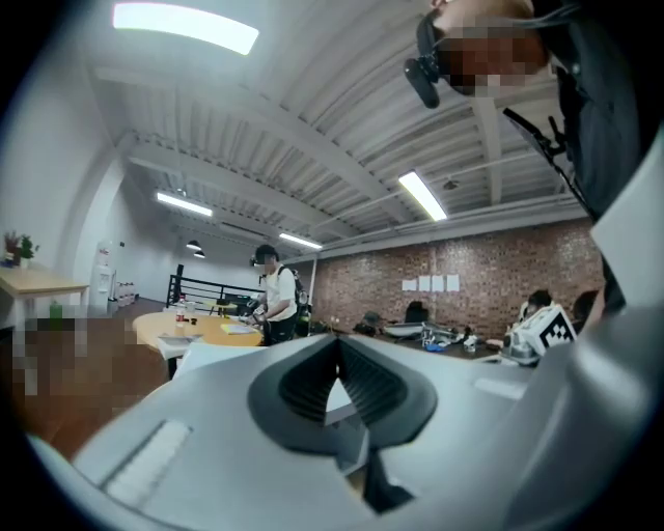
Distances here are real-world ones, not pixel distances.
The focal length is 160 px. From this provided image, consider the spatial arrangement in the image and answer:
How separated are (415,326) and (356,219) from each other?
2.77m

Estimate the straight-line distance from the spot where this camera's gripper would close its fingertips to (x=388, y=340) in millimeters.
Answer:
1500

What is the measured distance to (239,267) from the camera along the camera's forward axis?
4481 mm

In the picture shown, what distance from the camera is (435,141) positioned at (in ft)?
4.63

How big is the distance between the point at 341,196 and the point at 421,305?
8.369 feet

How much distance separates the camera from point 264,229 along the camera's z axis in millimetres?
4365

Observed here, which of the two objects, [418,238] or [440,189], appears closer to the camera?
[440,189]

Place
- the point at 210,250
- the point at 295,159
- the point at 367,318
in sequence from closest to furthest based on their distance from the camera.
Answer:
the point at 295,159
the point at 367,318
the point at 210,250

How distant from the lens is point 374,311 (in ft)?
11.50

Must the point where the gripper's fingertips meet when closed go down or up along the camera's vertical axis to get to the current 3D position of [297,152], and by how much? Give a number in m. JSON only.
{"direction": "up", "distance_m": 1.519}

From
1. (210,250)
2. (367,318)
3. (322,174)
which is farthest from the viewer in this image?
(210,250)

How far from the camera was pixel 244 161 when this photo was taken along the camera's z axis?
2024 mm

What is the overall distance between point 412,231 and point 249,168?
10.770 ft

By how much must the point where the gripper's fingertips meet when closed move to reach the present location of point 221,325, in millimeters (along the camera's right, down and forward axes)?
(-987, 524, 1027)

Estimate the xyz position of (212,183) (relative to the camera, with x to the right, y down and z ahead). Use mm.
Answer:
(-1983, -1239, 2029)

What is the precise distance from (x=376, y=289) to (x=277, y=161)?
326.9 centimetres

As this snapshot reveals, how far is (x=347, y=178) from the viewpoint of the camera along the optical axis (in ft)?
6.44

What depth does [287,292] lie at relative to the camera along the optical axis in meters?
1.45

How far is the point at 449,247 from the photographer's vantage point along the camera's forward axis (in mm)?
2615

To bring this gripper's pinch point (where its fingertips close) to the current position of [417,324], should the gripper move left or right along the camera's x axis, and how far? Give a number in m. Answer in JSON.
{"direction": "right", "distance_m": 0.941}

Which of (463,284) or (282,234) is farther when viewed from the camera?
(282,234)

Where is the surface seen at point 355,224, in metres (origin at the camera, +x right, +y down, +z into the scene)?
(0.549, -0.895, 3.979)

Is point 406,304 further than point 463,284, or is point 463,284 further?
point 406,304

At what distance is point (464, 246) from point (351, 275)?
278.8cm

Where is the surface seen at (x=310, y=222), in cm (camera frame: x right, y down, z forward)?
(-49.4, -77.8, 325.6)

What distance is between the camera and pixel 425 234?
298.6cm

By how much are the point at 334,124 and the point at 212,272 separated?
16.498 feet
